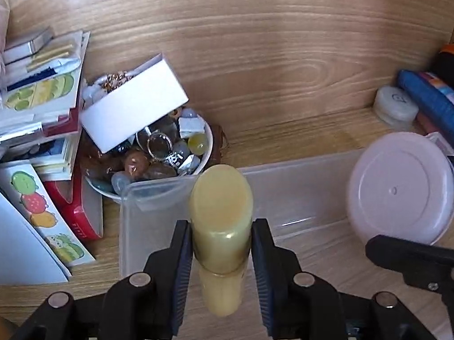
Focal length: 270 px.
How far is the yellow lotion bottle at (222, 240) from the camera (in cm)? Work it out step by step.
Actual size: about 2.2 cm
Opposite edges: (192, 240), (251, 240)
Size in the image = 251 - 192 = 59 px
Depth = focal length * actual size / size in the image = 270 * 2.2 / 59 = 10.1 cm
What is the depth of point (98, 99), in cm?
16.6
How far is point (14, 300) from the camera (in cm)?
16.2
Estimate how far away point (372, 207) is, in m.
0.12
